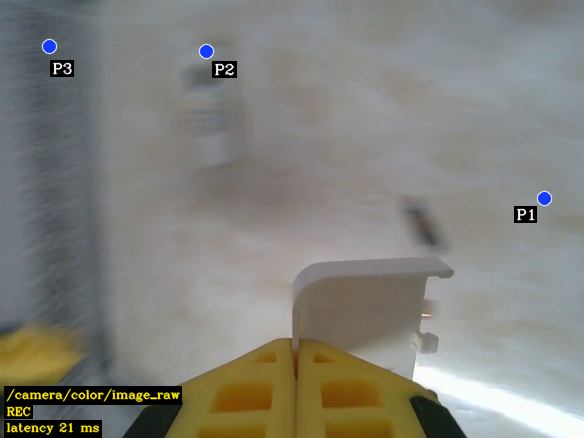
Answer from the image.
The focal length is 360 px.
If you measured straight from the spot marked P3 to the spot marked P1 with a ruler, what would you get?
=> around 0.813 meters
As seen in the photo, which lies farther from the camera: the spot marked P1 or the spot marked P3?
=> the spot marked P3
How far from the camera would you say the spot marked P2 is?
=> around 0.428 meters
